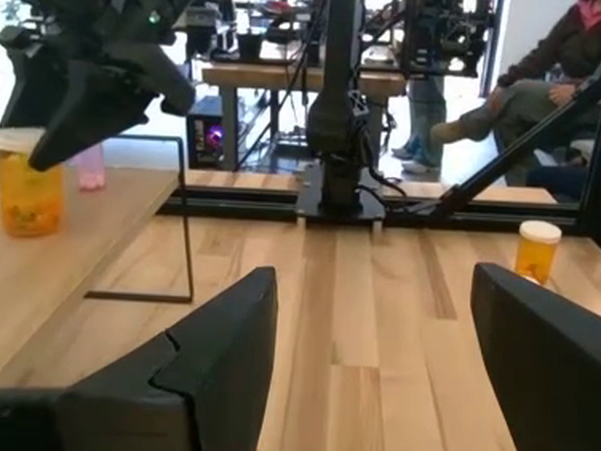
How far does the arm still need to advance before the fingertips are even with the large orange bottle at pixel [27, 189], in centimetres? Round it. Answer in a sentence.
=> Projected onto the approach axis, the distance from the fingertips to the large orange bottle at pixel [27, 189] comes to 24 cm.
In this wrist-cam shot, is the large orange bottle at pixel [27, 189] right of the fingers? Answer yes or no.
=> No
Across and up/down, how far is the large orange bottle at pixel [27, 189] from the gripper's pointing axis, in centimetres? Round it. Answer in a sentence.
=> Aligning the claw with the large orange bottle at pixel [27, 189] in the gripper frame takes 22 cm to the left and 6 cm down.
